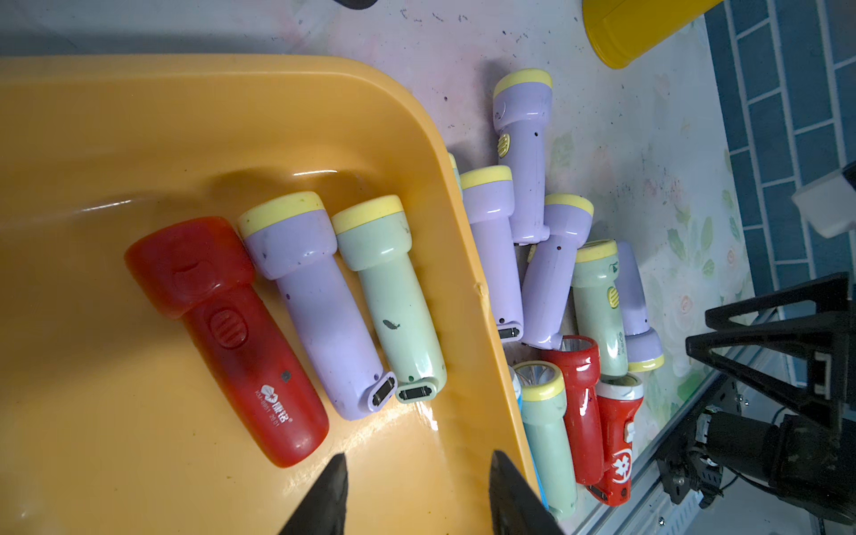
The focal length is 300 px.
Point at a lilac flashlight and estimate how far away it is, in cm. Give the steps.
Position in the image: (286, 229)
Opposite edges: (272, 199), (370, 413)
Apparent size = √((370 − 272)² + (413 − 199)²) = 235 px
Real size ≈ 11.7 cm
Distance = focal length × real size / apparent size = 300 × 11.7 / 235 = 14.9 cm
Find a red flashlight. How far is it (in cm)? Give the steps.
Position in the image: (188, 262)
Opposite edges: (166, 228), (315, 448)
Apparent size = √((315 − 166)² + (448 − 228)²) = 266 px
Real size ≈ 12.0 cm
Distance = focal length × real size / apparent size = 300 × 12.0 / 266 = 13.5 cm
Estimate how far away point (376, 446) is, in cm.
21.1
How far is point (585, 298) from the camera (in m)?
0.28
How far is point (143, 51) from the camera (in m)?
0.16
